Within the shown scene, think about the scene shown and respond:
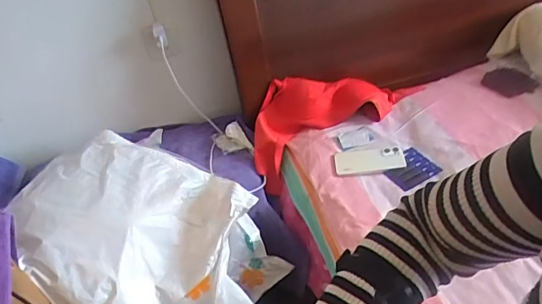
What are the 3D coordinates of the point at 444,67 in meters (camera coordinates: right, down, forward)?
(0.489, -0.239, 1.307)

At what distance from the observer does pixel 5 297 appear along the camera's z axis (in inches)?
28.07

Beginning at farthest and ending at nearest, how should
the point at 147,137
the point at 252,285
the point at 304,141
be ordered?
the point at 147,137 > the point at 304,141 > the point at 252,285

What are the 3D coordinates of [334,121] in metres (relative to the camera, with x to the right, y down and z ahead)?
(0.160, -0.078, 1.180)

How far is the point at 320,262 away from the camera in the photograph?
3.390 ft

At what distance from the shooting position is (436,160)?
104.3 centimetres

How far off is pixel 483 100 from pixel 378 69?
0.27 meters

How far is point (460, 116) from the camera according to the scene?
1125 mm

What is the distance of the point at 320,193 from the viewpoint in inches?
40.26

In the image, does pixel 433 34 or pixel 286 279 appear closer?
pixel 286 279

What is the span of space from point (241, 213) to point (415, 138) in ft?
1.45

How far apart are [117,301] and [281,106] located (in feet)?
1.94

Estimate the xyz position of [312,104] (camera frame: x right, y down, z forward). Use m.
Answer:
(0.107, -0.121, 1.184)

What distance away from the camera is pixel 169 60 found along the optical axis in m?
1.28

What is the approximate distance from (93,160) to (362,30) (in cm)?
76.3

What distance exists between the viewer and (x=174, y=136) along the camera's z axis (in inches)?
51.44

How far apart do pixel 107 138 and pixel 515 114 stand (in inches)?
39.88

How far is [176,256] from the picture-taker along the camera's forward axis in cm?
100.3

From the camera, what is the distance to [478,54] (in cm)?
132.1

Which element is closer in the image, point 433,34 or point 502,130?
point 502,130

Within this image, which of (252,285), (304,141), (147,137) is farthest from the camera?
(147,137)

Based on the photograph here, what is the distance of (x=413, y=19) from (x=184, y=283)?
0.88 meters
